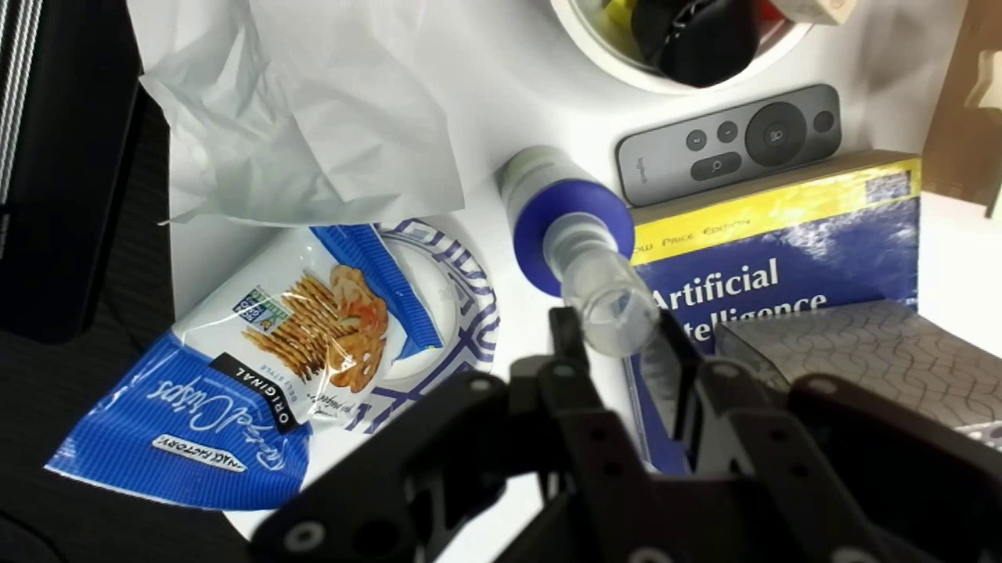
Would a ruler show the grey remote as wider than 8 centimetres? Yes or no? no
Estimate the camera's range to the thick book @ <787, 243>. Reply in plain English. The thick book @ <787, 243> sits about 34.1 centimetres away.
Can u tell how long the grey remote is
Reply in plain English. 14.0 centimetres end to end.
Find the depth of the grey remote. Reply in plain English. Maybe 35.6 centimetres.
